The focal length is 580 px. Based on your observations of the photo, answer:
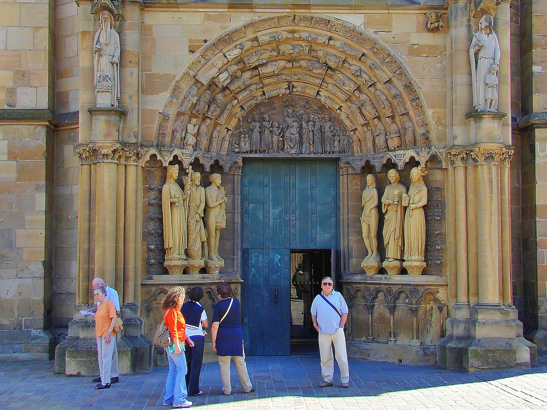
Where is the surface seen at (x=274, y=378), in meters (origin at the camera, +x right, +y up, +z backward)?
(0.01, -2.88, -9.62)

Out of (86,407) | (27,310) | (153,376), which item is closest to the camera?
(86,407)

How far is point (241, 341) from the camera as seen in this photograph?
813 centimetres

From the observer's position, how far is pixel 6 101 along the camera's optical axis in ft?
39.4

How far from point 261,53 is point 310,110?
169cm

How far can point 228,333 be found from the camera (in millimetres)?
8086

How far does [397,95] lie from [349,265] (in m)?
3.58

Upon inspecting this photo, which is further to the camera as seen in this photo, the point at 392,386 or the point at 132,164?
the point at 132,164

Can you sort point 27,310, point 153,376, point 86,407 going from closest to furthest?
point 86,407
point 153,376
point 27,310

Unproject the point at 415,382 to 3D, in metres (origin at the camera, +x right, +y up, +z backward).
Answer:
(2.27, -2.84, -9.30)

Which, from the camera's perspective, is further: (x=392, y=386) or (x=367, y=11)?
(x=367, y=11)

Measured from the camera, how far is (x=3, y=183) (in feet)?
38.9

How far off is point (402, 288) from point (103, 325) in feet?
18.2

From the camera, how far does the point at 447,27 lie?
36.7 feet

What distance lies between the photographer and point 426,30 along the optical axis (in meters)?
11.2

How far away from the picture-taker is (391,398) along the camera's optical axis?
8.18 m

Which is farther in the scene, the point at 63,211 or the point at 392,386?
the point at 63,211

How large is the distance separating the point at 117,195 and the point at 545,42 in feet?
30.6

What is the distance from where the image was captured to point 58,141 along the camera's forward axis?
12263 mm

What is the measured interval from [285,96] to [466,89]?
12.2 feet

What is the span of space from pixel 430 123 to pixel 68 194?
7478 mm

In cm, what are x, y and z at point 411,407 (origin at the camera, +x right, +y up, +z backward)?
(183, -269, -769)

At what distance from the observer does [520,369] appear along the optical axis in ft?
32.6
